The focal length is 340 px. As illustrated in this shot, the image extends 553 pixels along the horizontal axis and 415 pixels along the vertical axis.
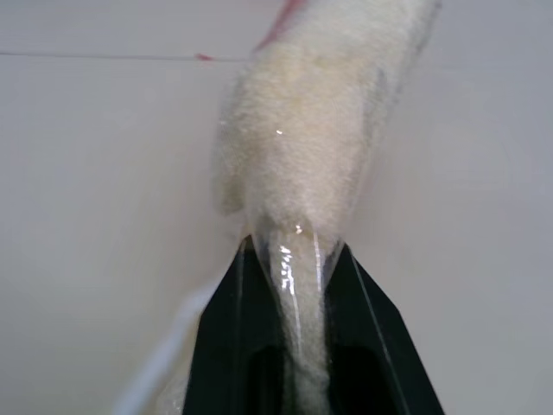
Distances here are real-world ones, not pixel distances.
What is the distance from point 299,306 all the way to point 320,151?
0.111 ft

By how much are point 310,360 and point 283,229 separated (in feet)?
0.08

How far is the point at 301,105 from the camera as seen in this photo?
0.268 ft

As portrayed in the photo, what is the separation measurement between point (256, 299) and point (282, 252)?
1.0cm

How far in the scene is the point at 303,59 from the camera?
9.2 centimetres

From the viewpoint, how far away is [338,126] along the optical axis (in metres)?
0.08

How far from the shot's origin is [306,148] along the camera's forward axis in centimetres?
7.5

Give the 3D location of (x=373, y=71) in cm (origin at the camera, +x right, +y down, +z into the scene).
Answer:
(3.0, -3.9, 10.0)

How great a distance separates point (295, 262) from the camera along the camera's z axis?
0.06 meters

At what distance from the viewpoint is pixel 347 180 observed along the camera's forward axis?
76 millimetres

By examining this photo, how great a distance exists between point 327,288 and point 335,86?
5.4cm

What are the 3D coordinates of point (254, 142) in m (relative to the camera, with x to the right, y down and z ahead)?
(-0.004, -0.014, 0.078)

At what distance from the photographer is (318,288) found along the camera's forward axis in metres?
0.06

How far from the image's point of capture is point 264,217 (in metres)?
0.07

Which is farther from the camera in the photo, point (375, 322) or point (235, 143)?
point (235, 143)

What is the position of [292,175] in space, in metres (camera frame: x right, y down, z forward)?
(0.004, -0.006, 0.071)

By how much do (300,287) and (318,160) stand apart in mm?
28

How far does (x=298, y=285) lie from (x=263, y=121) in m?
0.04

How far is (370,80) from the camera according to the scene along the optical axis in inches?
3.83

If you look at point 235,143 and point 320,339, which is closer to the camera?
point 320,339

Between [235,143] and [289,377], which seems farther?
[235,143]
